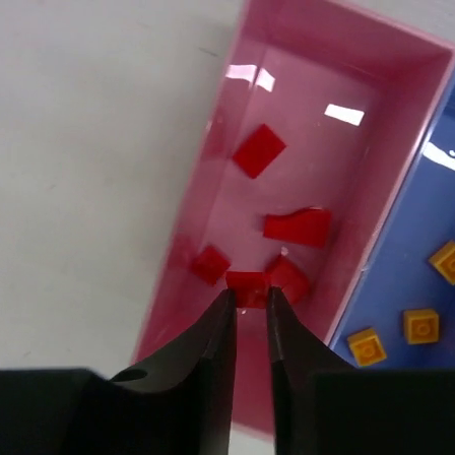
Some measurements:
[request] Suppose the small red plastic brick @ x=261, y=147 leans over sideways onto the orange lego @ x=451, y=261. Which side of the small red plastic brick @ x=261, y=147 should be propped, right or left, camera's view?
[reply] Right.
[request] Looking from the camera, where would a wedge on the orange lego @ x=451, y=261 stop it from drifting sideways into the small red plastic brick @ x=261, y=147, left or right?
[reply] Left.
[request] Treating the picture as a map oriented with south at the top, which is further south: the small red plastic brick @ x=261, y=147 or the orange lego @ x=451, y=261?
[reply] The small red plastic brick.
